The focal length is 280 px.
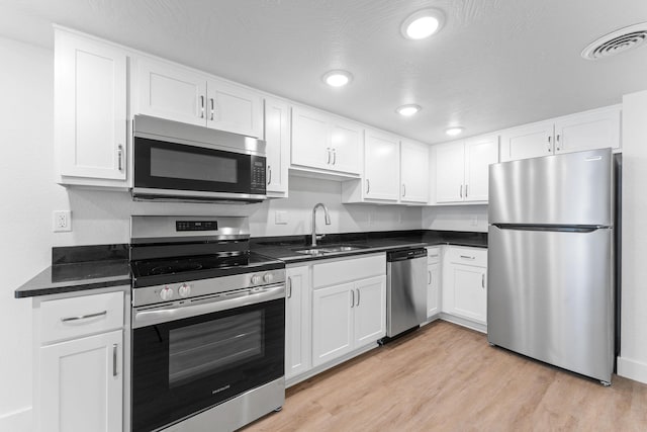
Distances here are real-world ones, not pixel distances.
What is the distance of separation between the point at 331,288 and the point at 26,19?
239 cm

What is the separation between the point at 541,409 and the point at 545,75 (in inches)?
89.2

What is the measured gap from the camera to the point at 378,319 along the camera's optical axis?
259 cm

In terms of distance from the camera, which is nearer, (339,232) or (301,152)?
(301,152)

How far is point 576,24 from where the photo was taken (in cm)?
141

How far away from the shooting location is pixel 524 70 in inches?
72.9

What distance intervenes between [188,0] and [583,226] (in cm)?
301

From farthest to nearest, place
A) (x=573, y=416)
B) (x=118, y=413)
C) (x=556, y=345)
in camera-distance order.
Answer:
(x=556, y=345) → (x=573, y=416) → (x=118, y=413)

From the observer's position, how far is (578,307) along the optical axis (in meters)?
2.20

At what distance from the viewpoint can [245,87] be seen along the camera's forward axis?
2074 mm

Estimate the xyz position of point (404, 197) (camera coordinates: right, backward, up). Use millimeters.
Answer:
(995, -3391, 222)

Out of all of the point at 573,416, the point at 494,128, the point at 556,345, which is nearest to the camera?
the point at 573,416

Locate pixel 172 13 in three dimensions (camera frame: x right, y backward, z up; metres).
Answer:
(-0.75, -1.37, 1.00)

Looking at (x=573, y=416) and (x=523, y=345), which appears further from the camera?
(x=523, y=345)

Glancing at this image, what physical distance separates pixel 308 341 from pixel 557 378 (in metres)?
2.01

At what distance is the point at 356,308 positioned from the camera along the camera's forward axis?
94.4 inches

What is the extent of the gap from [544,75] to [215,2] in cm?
212

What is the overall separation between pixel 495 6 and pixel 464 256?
8.15 ft

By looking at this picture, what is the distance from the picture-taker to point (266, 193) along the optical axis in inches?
84.3

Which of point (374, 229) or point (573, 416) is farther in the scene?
point (374, 229)

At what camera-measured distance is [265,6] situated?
4.32 feet

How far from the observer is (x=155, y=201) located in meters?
1.98

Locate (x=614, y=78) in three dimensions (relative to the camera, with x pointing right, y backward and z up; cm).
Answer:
(205, -196, 97)
